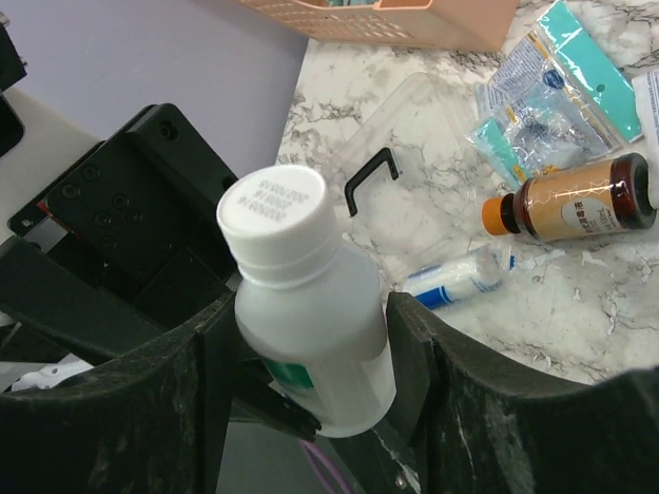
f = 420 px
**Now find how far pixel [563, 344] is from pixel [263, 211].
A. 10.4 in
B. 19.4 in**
A.

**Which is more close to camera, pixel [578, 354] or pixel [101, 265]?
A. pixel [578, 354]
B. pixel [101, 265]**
B.

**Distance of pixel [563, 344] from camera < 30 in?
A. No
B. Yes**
B.

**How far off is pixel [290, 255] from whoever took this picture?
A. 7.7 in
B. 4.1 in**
B.

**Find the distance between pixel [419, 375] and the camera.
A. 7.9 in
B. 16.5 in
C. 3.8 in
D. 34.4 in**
C.

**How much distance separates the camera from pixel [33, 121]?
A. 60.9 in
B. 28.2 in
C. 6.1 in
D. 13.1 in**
C.

